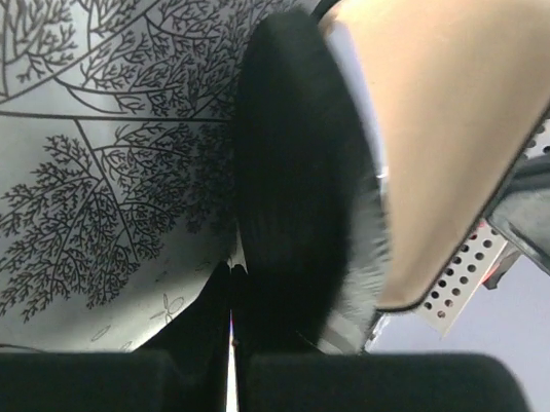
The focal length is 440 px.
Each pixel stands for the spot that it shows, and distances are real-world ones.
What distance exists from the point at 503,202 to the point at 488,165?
0.03 metres

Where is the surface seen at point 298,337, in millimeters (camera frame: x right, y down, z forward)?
(5, 26, 88)

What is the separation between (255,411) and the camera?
0.113ft

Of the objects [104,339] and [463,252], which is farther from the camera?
[463,252]

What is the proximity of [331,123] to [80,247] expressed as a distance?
56 mm

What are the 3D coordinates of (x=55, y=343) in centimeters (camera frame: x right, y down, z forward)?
(-5.0, 3.2, 9.6)

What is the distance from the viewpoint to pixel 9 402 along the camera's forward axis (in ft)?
0.10

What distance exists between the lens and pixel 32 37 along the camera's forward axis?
60 millimetres

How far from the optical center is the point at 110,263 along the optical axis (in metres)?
0.10

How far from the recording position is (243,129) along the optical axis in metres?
0.10

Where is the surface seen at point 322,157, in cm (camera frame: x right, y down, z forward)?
(0.8, -0.8, 7.5)

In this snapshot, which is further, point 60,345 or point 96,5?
point 60,345

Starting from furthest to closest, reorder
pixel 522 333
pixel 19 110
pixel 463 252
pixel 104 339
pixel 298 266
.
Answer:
pixel 522 333, pixel 463 252, pixel 104 339, pixel 298 266, pixel 19 110

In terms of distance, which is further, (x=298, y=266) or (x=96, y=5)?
(x=298, y=266)

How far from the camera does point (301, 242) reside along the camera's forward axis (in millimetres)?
88

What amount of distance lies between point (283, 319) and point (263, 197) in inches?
1.07

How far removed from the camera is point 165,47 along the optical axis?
82mm

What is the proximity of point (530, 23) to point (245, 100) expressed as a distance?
0.200 ft

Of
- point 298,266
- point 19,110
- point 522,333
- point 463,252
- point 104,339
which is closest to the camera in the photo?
point 19,110

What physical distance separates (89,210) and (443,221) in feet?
0.35

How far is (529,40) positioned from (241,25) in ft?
0.20

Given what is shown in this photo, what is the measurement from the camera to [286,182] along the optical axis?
3.49 inches

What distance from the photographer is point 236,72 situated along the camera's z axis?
0.338ft
